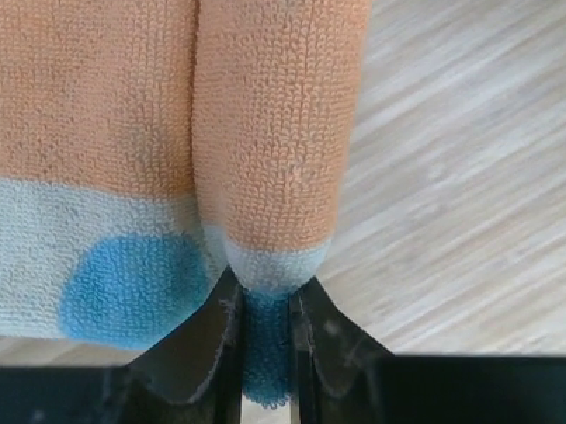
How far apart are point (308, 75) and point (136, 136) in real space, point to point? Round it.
Best guess: 5 cm.

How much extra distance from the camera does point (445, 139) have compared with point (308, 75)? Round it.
It's 5 cm deeper.

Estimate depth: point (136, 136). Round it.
14 cm.

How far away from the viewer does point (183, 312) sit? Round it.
The depth is 15 cm.

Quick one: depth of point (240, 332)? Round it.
Approximately 11 cm.

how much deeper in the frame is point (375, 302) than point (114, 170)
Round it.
Something like 4 cm.

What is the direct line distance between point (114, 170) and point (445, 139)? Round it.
About 9 cm apart.

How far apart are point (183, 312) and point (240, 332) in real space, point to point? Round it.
Roughly 4 cm in a straight line.

